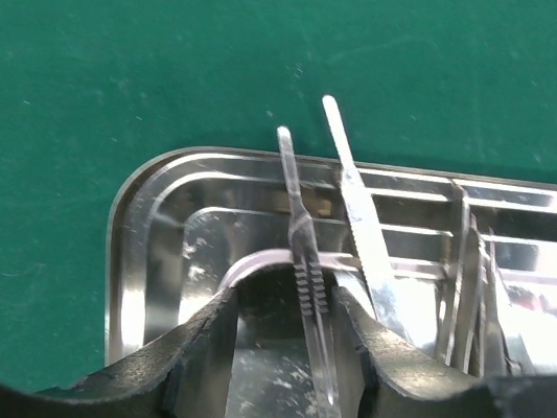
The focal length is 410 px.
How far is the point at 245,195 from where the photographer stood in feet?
0.48

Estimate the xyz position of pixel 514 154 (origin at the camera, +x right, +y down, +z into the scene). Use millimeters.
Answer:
(85, -20, 141)

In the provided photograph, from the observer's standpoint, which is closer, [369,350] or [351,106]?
[369,350]

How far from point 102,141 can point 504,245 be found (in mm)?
150

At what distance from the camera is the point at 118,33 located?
0.459ft

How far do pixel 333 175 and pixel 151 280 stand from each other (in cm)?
7.7

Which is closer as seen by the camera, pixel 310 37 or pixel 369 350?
pixel 369 350

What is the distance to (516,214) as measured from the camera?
0.469 feet

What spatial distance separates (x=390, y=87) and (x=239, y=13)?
0.183 feet

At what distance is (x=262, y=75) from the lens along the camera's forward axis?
14.0 centimetres

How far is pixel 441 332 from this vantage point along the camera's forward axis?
5.97 inches

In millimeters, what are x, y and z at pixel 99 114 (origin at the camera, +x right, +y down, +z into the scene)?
(-61, -32, 145)

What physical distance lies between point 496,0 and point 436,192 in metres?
0.07

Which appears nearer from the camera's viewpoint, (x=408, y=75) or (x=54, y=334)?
(x=408, y=75)

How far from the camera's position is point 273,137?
14.3 centimetres

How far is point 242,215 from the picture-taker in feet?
0.49

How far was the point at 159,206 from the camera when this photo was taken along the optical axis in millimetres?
145
